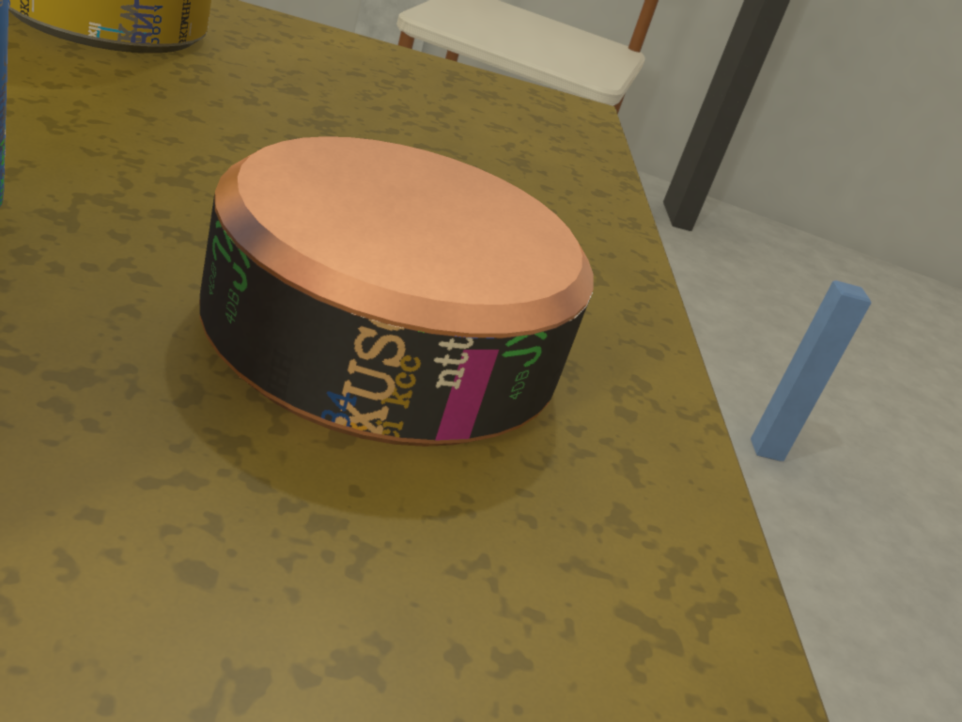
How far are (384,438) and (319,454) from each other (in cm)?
1.3

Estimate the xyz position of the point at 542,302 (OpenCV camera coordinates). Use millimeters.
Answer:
(12, -12, 199)

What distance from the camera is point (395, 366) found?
0.189m

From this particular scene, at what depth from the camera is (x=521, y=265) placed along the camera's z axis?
0.685 feet

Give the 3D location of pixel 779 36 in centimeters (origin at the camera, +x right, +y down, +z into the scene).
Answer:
(80.2, -87.2, 265.9)

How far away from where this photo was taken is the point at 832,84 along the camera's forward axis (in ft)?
8.783

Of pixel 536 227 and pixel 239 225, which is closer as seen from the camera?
pixel 239 225

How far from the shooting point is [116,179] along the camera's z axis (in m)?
0.268

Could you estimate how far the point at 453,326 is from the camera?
18.6 cm

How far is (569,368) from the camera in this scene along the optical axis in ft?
0.818

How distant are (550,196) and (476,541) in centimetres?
18.7

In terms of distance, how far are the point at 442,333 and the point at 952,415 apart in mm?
2191

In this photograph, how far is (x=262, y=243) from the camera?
19.0 centimetres

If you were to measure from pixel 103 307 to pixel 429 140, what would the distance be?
0.171 meters

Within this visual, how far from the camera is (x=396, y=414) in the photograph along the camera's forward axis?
0.195 meters

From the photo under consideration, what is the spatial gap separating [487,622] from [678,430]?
0.089 metres

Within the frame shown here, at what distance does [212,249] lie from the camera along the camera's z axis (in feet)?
0.670

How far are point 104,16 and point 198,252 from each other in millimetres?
140

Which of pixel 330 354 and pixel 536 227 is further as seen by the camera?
pixel 536 227

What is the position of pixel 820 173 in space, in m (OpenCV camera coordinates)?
(0.957, -0.528, 2.790)
